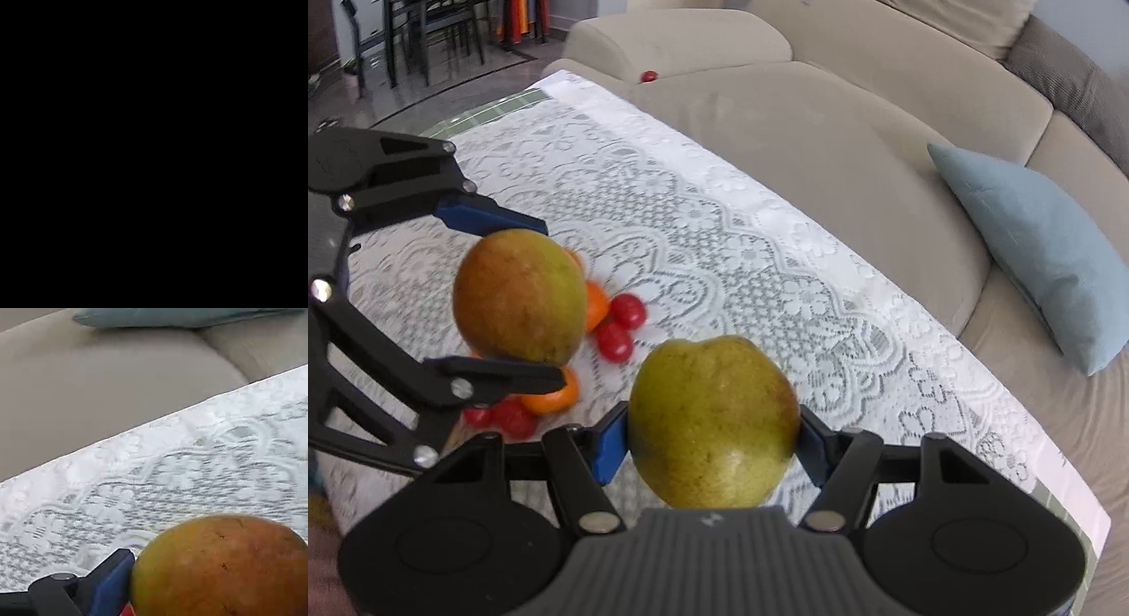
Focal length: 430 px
Out of the point at 40,364 and the point at 283,482, which one is the farther away? -> point at 40,364
Looking at this photo, is the point at 59,316 or the point at 306,580 farther from where the picture was taken? -> point at 59,316
Identify the one closer to the camera: the point at 186,575 or the point at 43,366. -> point at 186,575
Depth of the point at 78,359 from the viewer (centimetres)? Just the number. -> 69.1
